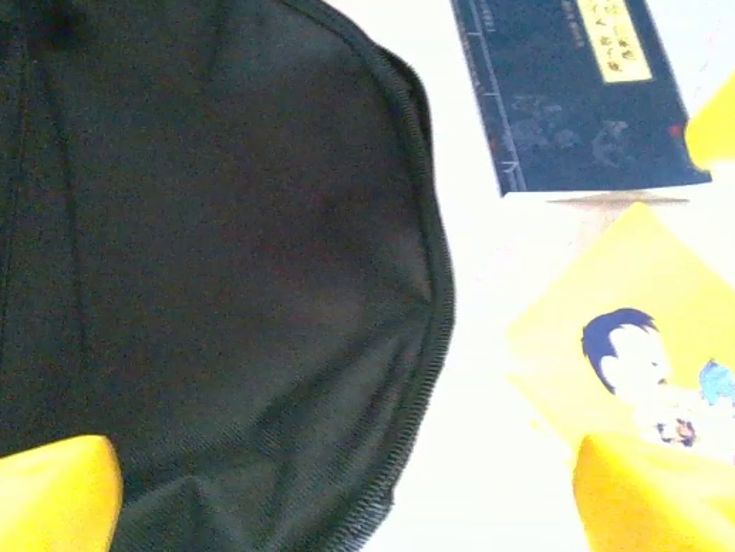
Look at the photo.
<question>Find how much deeper the dark blue book at <570, 71> is than the bag at <164, 229> in this image.</question>
<answer>0.126 m</answer>
<question>I'd like to know how much farther the point at <548, 12> is than the point at <666, 483> from where the camera is.</question>
<answer>0.301 m</answer>
<question>Find which of the point at <7, 544> and the point at <294, 134> lies farther from the camera.</question>
<answer>the point at <294, 134></answer>
<question>Which object lies further away from the lens, the point at <465, 19> or the point at <667, 498>?</question>
<answer>the point at <465, 19></answer>
<question>From where this photo was taken, how far away is the point at <653, 225>?</question>
<answer>0.325 m</answer>
